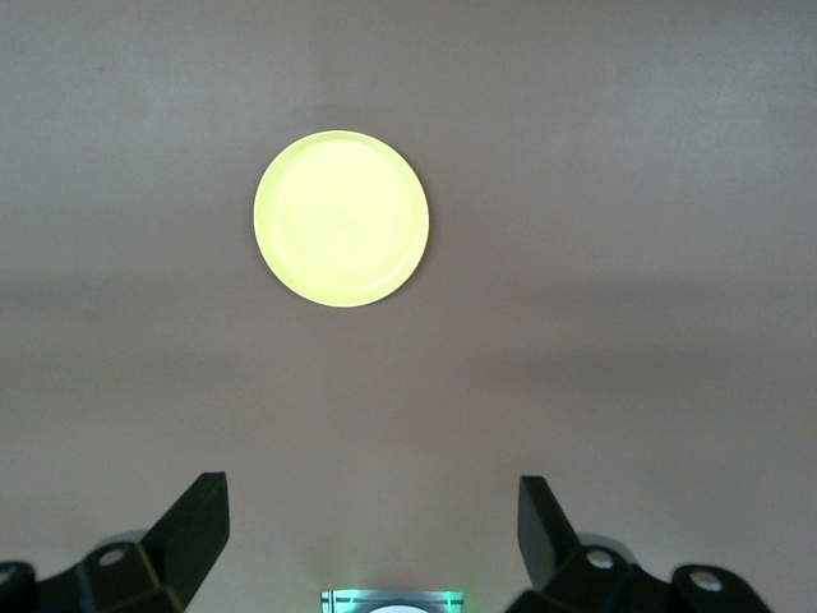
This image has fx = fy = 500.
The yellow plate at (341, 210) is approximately 0.184 metres in width.
